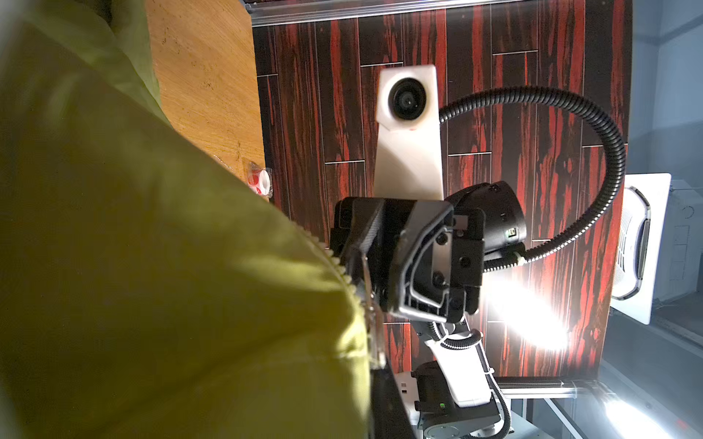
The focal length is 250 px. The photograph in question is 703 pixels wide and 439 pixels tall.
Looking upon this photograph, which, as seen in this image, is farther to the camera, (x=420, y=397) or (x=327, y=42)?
(x=327, y=42)

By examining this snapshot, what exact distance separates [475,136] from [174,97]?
64.6 centimetres

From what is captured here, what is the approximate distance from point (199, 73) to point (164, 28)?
2.77 inches

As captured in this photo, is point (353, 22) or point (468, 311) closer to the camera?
point (468, 311)

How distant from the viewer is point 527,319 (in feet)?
2.396

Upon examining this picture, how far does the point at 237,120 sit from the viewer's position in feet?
1.705

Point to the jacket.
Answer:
[152,266]

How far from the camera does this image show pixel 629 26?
1.968 feet

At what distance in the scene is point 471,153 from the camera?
25.96 inches

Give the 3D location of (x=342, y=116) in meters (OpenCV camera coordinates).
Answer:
(-0.052, -0.270, 0.664)

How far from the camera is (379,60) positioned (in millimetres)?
641

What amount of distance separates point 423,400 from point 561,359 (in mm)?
619

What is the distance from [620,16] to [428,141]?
856 millimetres

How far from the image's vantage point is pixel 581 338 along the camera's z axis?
0.735 metres

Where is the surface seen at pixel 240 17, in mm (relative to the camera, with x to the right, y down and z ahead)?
(-270, -425, 542)

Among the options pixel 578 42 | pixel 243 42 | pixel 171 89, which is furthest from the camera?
pixel 578 42

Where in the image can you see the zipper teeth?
(336, 265)

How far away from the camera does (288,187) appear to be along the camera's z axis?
2.298ft

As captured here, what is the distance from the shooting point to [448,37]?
62.5 cm
